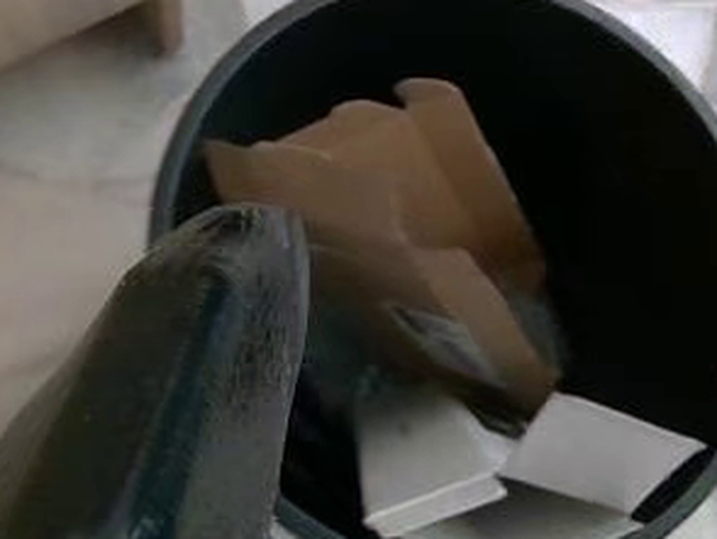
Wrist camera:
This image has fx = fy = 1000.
camera to point (469, 79) distance pls
Answer in centimeters. Reply in plain English.
Maybe 55.9 cm.
camera to point (13, 13) distance pls
Answer in centimeters. Reply in plain English.
Maybe 60.4 cm.
camera to point (196, 376) distance pls
Answer in centimeters. Reply in plain English.
Maybe 6.9 cm.
camera to point (308, 162) distance pls
Answer in centimeters. Reply in plain English.
Maybe 48.0 cm.
